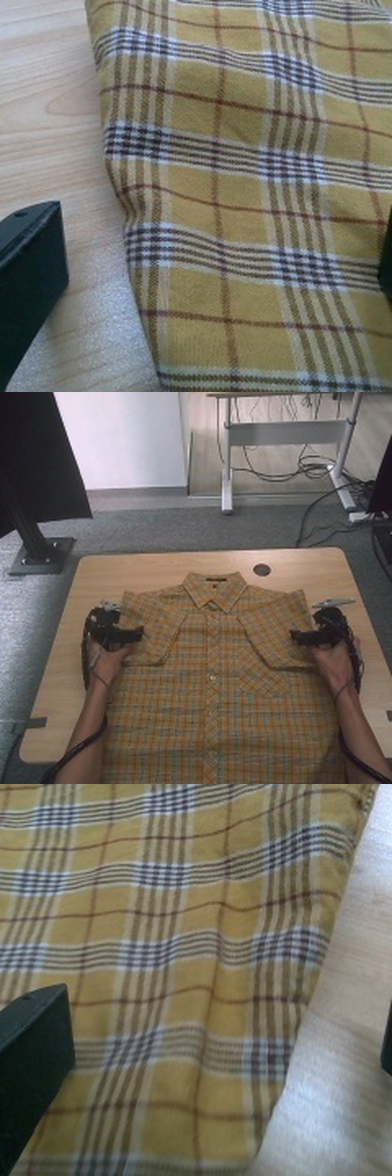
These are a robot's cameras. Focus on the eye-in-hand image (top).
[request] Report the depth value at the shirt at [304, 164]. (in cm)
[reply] 10.5 centimetres.
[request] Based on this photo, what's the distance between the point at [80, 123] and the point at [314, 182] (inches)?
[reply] 3.2 inches.
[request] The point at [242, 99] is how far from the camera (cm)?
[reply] 10.3 centimetres.
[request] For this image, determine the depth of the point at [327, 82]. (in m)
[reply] 0.113 metres.
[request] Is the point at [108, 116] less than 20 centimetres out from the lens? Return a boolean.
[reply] True
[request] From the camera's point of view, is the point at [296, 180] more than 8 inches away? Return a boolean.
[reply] False
